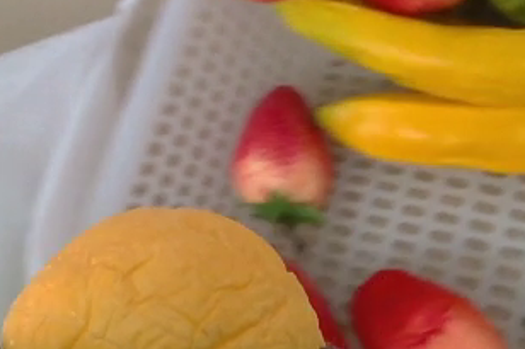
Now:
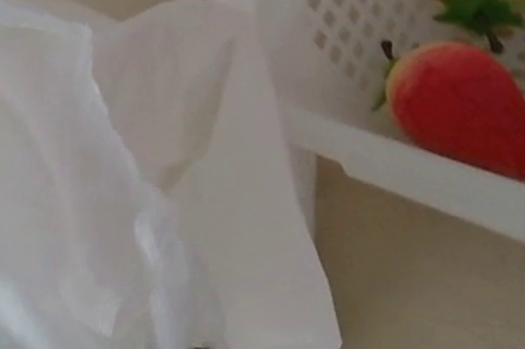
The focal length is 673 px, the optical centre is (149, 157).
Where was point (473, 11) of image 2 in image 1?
[276, 215]
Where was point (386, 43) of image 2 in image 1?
hidden
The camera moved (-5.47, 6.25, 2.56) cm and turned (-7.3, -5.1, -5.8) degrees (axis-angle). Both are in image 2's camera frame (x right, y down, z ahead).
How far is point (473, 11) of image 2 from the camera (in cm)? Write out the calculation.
In image 1: (276, 215)
Lens distortion: small
Without the rotation = (276, 215) rotated by (7.3, 5.1, 5.8) degrees = (336, 145)
Disparity in x = 336 − 473 = -137 px
Pixels from centre = 336 − 149 = 187 px
Depth = (focal length × move right − pixels from centre × move ahead) ÷ disparity = (673 × (-5.47) − 187 × 2.56) ÷ (-137) = (-3681.31 − 478.72) ÷ (-137) = -4160.03 ÷ (-137) = 30.4 cm
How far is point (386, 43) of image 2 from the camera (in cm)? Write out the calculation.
In image 1: hidden, so can't triangulate
Depth by eye ≈ 32.5 cm
